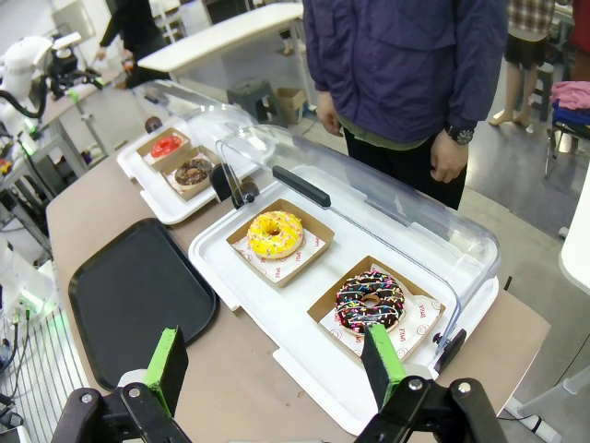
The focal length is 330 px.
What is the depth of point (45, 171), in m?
1.93
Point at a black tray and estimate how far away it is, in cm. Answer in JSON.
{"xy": [138, 288], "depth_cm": 57.6}
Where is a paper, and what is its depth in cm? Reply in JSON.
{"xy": [275, 269], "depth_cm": 53.1}
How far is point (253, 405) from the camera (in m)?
0.40
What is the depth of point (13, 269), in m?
0.68
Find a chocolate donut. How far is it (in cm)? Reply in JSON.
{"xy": [375, 286], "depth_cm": 43.7}
